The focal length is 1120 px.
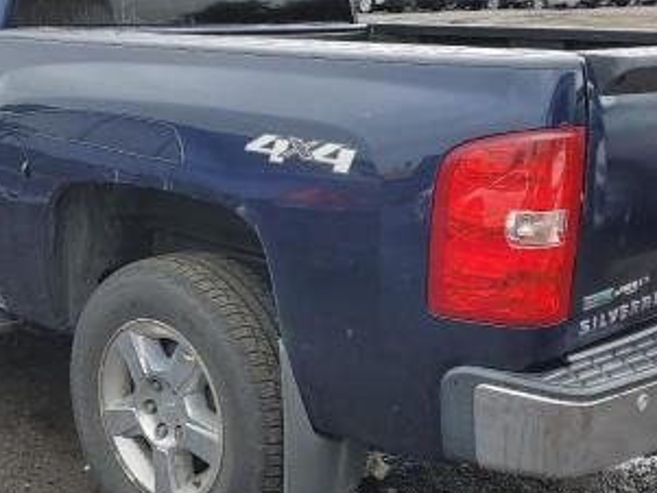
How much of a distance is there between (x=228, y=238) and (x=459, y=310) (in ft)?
3.15

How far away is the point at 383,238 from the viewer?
2.55 m

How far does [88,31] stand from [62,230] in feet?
2.12

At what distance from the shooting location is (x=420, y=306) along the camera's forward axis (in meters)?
2.54

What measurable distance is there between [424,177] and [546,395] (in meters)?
0.54

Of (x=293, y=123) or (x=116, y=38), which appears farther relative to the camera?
(x=116, y=38)

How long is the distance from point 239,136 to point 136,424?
99 centimetres

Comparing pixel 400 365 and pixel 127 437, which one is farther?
pixel 127 437

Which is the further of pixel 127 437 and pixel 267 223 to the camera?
pixel 127 437

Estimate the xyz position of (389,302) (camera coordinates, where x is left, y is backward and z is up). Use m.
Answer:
(-0.14, -2.58, -0.13)

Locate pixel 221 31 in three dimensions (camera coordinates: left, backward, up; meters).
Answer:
(0.40, -4.14, 0.80)

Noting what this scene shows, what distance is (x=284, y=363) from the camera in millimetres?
2833

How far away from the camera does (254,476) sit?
116 inches

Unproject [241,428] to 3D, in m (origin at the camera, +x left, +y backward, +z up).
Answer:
(0.23, -2.94, -0.48)

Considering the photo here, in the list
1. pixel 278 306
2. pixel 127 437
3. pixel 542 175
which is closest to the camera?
pixel 542 175

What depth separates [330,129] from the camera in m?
2.62

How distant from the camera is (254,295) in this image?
302 centimetres

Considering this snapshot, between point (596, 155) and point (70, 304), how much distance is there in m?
1.80

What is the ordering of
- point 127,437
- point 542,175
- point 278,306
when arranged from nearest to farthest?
1. point 542,175
2. point 278,306
3. point 127,437

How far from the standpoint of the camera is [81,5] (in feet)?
12.4

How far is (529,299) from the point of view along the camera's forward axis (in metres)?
2.46

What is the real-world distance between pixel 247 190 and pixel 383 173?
411mm

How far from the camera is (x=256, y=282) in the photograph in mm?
3082
